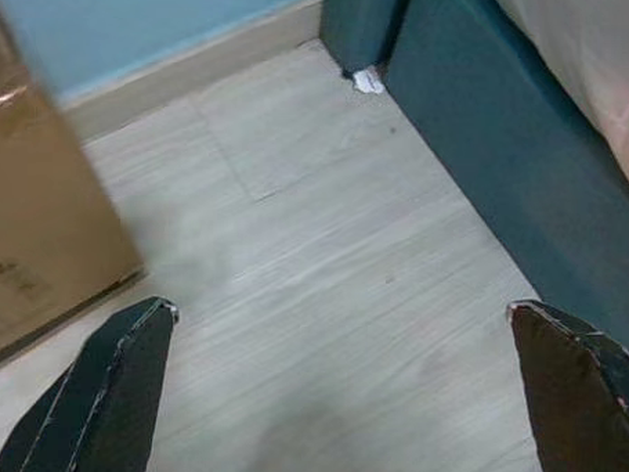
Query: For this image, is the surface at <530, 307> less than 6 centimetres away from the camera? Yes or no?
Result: no
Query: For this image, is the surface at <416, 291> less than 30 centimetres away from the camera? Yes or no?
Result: no
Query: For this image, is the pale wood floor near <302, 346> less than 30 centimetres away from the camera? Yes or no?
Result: no
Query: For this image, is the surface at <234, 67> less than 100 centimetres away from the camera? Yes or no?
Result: yes
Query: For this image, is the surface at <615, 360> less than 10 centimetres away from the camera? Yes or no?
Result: yes
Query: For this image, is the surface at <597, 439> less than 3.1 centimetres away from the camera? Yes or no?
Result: no
